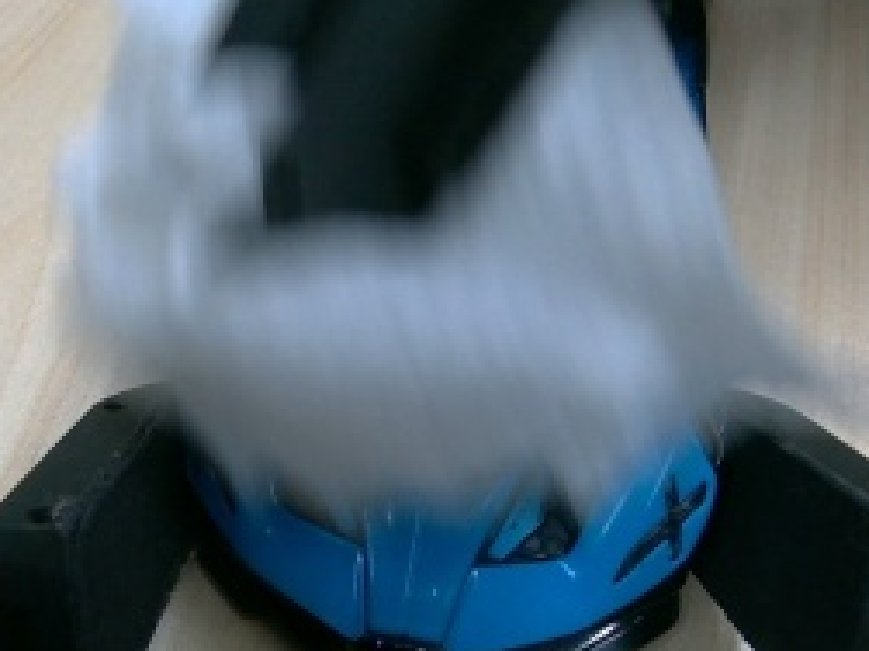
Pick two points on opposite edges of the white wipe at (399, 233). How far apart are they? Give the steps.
Physical span ≈ 5.5 cm
Endpoints: (77, 233), (725, 233)
Span in the image = 725 − 77 = 648 px
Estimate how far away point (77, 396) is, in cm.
12.0
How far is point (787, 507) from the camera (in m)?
0.073
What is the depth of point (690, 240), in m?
0.057
